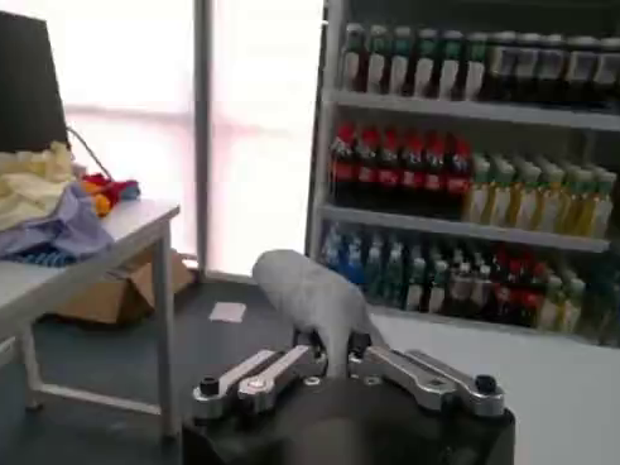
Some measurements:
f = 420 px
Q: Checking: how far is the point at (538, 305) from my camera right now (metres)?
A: ~1.35 m
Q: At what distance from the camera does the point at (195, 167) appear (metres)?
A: ~2.03 m
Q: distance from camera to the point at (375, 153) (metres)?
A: ~1.32 m
